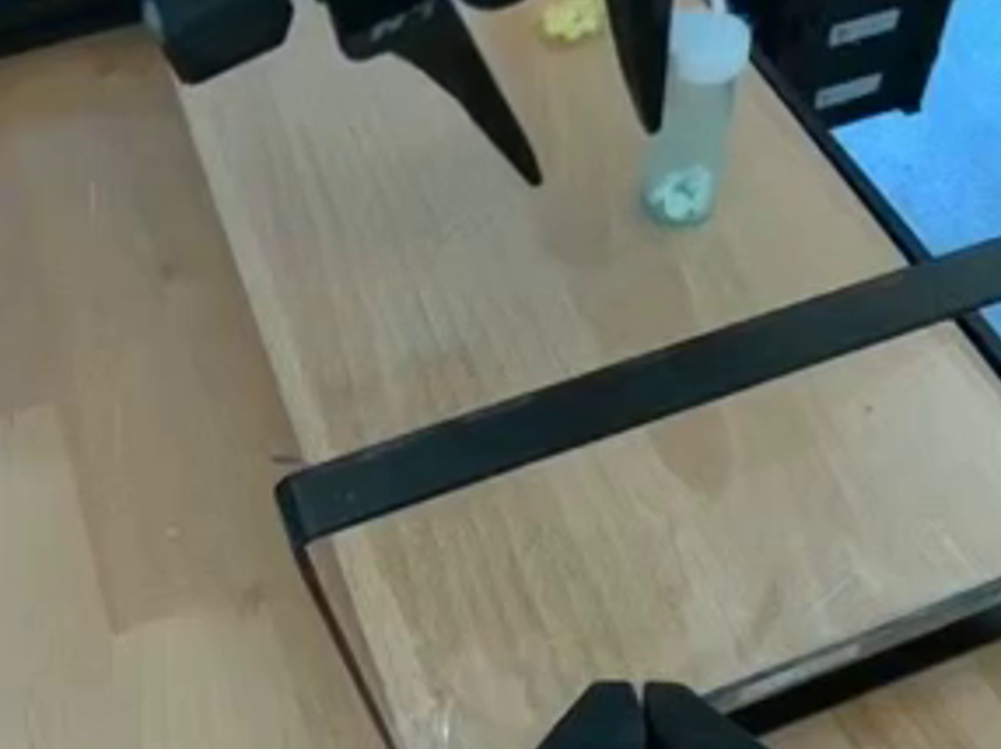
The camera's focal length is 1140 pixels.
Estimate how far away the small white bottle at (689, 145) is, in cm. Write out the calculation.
Physical size ~ 6.5 cm
Edges: (674, 226), (716, 13)
Apparent size = sqrt((716 - 674)**2 + (226 - 13)**2) = 217 px
Depth = focal length * physical size / apparent size = 1140 * 6.5 / 217 = 34.1 cm
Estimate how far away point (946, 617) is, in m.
0.301
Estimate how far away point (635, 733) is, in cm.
9.2
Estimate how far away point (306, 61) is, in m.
0.419
